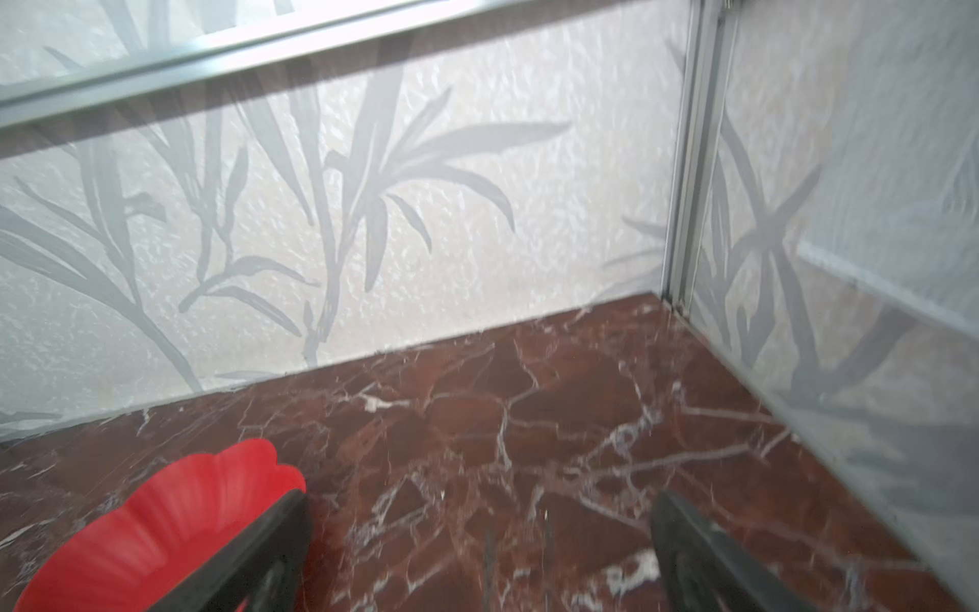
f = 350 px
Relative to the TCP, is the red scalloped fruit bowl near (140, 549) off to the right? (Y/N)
N.
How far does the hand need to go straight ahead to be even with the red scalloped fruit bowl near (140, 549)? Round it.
About 15 centimeters.
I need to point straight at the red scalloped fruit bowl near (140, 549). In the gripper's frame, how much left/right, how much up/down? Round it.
Left 33 centimeters, then down 27 centimeters.
